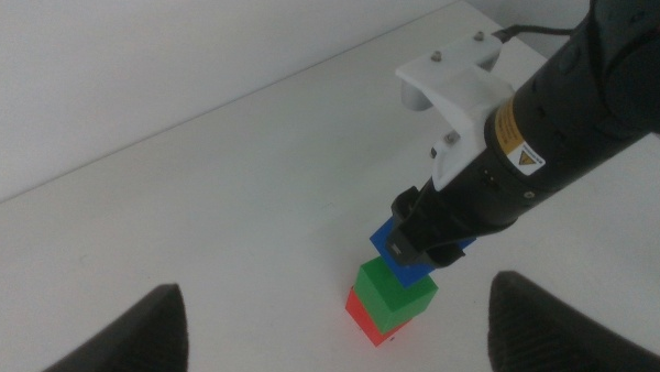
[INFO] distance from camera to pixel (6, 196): 0.56 m
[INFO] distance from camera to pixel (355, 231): 0.58 m
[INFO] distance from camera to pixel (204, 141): 0.65 m
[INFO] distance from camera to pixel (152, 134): 0.63 m
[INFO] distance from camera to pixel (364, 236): 0.58 m
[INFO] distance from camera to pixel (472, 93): 0.29 m
